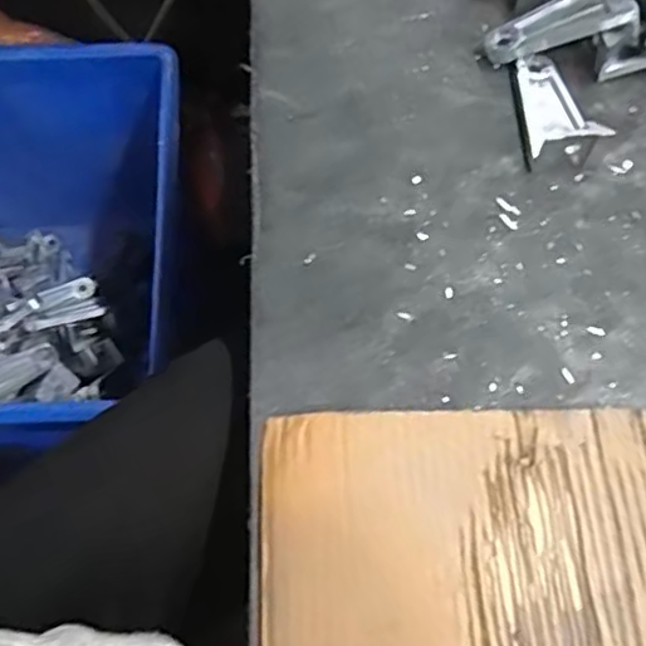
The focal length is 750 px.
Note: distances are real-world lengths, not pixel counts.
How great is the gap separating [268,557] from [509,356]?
0.550 ft

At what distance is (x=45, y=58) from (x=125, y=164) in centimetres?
16.6

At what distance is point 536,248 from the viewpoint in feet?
1.460

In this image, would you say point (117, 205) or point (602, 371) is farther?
point (117, 205)

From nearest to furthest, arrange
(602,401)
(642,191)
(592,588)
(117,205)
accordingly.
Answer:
(592,588) < (602,401) < (642,191) < (117,205)

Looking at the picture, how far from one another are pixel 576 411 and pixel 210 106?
29.77 inches

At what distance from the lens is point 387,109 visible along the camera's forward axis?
0.496 meters

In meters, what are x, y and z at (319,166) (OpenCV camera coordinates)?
(-0.002, -0.098, 0.469)

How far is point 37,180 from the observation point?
920 mm

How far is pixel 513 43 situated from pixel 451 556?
34.7 cm

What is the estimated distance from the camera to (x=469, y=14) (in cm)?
54.7

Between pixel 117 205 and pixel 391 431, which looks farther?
pixel 117 205

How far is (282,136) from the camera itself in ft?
1.577

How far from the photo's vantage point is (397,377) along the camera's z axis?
0.400m

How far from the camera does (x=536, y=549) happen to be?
0.356m

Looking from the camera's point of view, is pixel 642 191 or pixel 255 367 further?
pixel 642 191

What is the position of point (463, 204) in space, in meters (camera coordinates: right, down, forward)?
(0.086, -0.073, 0.458)

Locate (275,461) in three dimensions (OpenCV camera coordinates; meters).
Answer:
(-0.023, 0.069, 0.371)

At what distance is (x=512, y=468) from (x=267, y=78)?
0.993ft

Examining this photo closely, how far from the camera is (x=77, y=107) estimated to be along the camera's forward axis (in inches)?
32.21

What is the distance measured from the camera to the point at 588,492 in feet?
1.209

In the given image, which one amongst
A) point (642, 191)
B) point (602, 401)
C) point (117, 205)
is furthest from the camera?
point (117, 205)

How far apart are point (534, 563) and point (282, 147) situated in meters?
0.286
